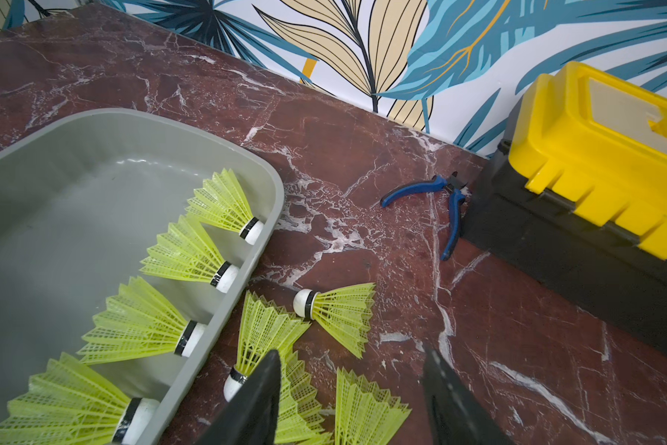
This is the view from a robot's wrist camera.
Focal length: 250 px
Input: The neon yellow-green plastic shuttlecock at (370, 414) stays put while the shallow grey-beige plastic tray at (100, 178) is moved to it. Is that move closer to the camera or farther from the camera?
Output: Closer.
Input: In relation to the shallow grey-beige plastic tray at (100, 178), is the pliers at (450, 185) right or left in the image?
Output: Right.
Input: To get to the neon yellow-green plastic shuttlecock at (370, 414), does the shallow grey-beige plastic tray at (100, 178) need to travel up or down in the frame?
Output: Down.
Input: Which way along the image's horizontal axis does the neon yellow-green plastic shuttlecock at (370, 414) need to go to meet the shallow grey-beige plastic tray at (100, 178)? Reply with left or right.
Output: Left.
